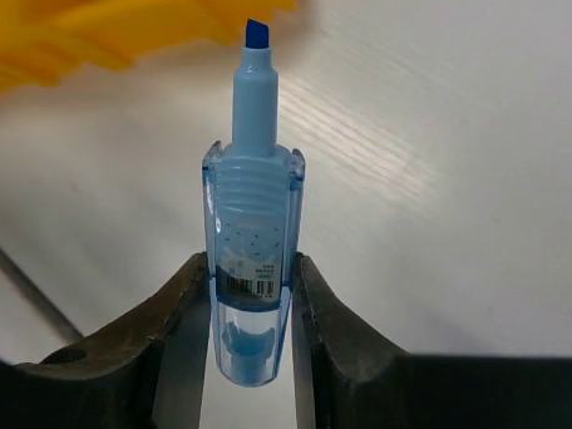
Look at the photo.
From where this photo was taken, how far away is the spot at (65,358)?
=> Approximately 2.8 in.
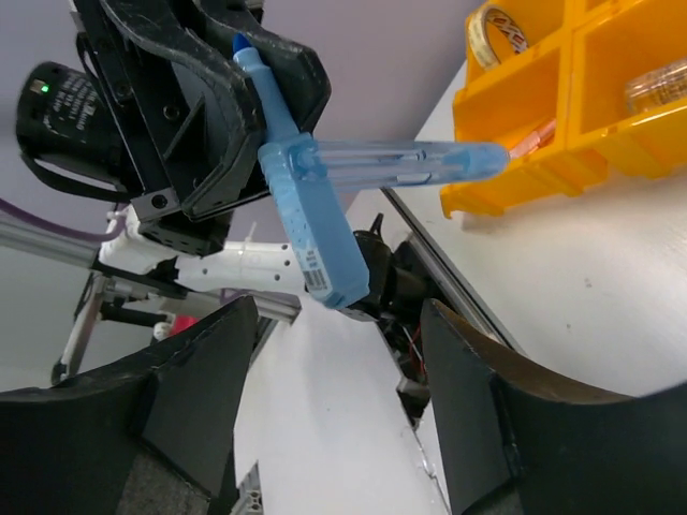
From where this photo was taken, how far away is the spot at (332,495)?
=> Approximately 21.9 in.
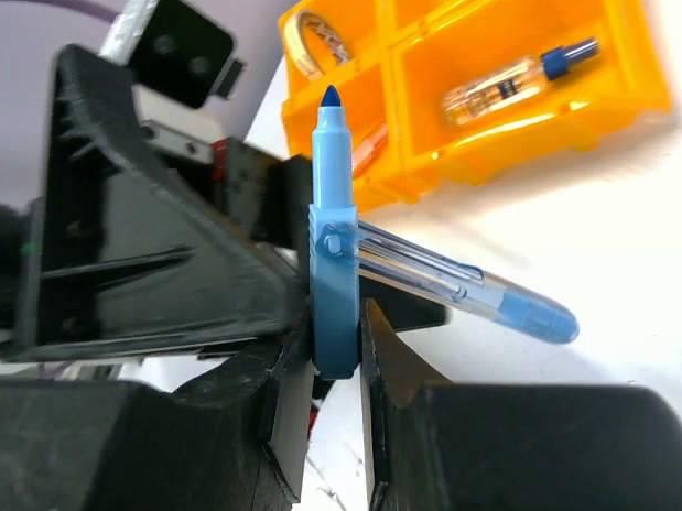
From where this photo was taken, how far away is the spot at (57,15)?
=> Approximately 19.0 in.
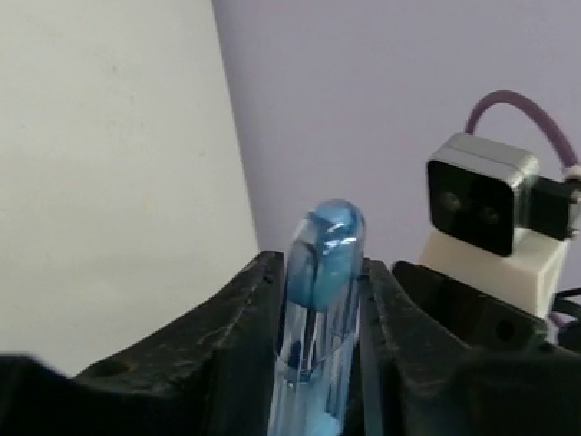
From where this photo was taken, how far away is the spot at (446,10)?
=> Approximately 32.1 in.
